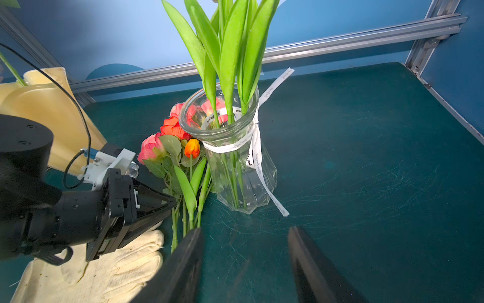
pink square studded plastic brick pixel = not in this picture
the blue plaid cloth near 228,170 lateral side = not visible
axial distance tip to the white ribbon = 11.3 centimeters
